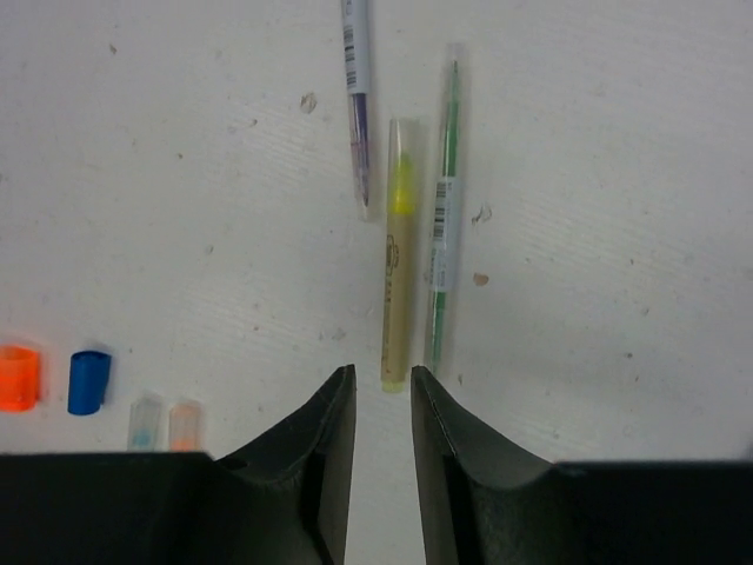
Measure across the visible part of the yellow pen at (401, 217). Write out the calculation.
Physical size: about 12.2 cm
Endpoints: (395, 391), (405, 120)
Size in pixels = sqrt((405 - 395)^2 + (391 - 120)^2) = 271 px
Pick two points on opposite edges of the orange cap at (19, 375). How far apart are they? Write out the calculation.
Physical size: about 3.4 cm
Endpoints: (19, 346), (19, 411)
Size in pixels = 411 - 346 = 65 px
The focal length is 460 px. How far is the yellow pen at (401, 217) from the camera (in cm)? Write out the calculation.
Distance from the camera = focal length * physical size / size in pixels = 460 * 12.2 / 271 = 20.7 cm
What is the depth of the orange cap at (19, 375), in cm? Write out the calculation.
Distance from the camera = focal length * physical size / size in pixels = 460 * 3.4 / 65 = 24.1 cm
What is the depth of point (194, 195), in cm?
22.0
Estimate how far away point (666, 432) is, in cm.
20.2
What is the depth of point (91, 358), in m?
0.236
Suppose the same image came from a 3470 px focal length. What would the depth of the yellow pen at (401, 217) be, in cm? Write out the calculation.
Distance from the camera = focal length * physical size / size in pixels = 3470 * 12.2 / 271 = 156.2 cm
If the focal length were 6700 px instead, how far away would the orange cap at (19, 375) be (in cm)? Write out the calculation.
Distance from the camera = focal length * physical size / size in pixels = 6700 * 3.4 / 65 = 350.5 cm
